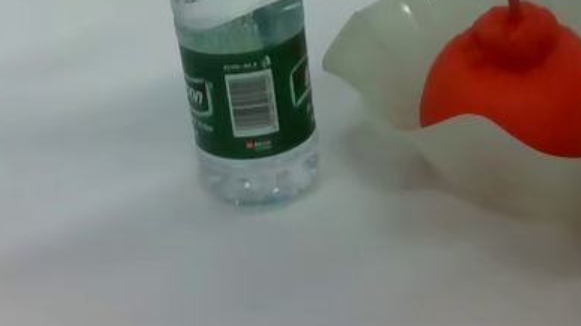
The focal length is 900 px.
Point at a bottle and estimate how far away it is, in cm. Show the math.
Location: (241, 47)
Edges: (173, 22), (301, 3)
Size in the image = sqrt((301 - 173)**2 + (22 - 3)**2) = 129 px
True size ~ 5.8 cm
Depth = focal length * true size / size in the image = 900 * 5.8 / 129 = 40.5 cm
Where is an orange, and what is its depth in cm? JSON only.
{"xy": [514, 82], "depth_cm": 41.5}
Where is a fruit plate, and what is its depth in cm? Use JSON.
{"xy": [387, 47], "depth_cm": 48.7}
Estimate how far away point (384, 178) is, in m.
0.44
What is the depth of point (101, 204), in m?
0.45
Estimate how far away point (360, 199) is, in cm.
42.8
